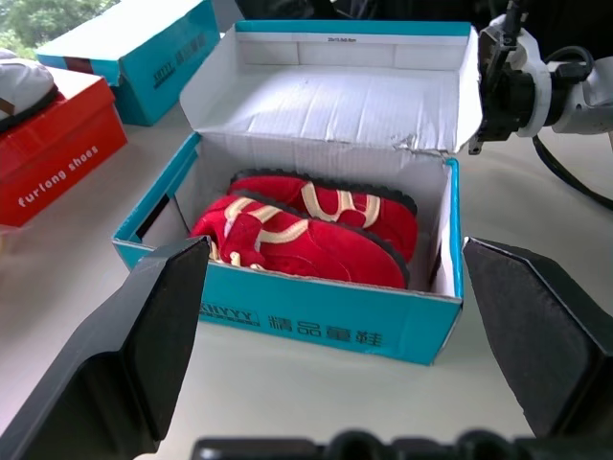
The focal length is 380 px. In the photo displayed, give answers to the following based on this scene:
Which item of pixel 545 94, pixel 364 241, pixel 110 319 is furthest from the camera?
pixel 545 94

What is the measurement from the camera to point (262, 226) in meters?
0.242

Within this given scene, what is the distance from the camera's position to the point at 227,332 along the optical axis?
0.898 feet

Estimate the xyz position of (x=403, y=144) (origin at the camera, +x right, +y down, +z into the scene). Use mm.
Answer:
(71, -64, 275)

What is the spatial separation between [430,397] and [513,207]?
19.5cm

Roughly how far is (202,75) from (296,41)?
0.334 feet

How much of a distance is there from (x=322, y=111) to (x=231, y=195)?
0.107m

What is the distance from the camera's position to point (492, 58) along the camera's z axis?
270mm

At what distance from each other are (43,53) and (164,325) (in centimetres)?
49.5

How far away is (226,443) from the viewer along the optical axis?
0.154 feet

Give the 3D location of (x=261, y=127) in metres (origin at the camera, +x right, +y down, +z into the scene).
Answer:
(-0.037, -0.084, 0.304)

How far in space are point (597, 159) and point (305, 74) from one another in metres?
0.301

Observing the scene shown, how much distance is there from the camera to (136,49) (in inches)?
16.40

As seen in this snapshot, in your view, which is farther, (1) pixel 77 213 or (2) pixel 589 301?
(1) pixel 77 213

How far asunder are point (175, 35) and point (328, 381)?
1.478ft

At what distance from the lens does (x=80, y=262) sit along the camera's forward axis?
12.67 inches

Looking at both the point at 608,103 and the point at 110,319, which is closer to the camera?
the point at 110,319

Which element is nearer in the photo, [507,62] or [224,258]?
[224,258]

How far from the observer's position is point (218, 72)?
347 mm

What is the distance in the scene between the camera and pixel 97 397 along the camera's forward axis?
0.061 metres

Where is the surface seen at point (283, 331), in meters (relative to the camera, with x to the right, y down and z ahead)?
(-0.016, 0.068, 0.258)

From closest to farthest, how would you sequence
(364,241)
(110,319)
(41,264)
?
(110,319) → (364,241) → (41,264)

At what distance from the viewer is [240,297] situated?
0.237 metres
